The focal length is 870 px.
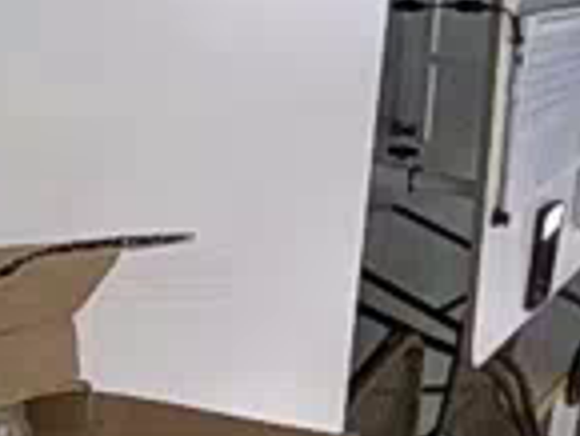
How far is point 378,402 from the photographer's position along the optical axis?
5.139 ft

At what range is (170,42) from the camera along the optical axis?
37.7 cm

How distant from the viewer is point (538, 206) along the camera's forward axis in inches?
46.21

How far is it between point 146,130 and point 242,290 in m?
0.117

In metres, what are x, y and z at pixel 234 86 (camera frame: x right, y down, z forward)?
(-0.026, -0.062, 0.419)

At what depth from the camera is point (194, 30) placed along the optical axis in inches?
15.22

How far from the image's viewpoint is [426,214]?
2599 millimetres

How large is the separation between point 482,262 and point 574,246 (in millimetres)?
382

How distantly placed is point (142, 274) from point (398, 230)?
2140mm

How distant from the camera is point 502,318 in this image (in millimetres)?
1164

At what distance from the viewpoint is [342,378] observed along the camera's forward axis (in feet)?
1.887

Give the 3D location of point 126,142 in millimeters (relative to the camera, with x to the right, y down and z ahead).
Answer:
(-68, -31, 367)

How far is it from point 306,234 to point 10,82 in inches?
8.71

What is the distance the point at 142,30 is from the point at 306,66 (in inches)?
4.83

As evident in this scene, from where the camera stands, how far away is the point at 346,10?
48.2cm

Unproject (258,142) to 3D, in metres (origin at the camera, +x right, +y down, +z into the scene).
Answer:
(-0.016, -0.038, 0.442)

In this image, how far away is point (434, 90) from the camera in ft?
7.535

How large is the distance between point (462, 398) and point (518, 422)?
0.304 meters
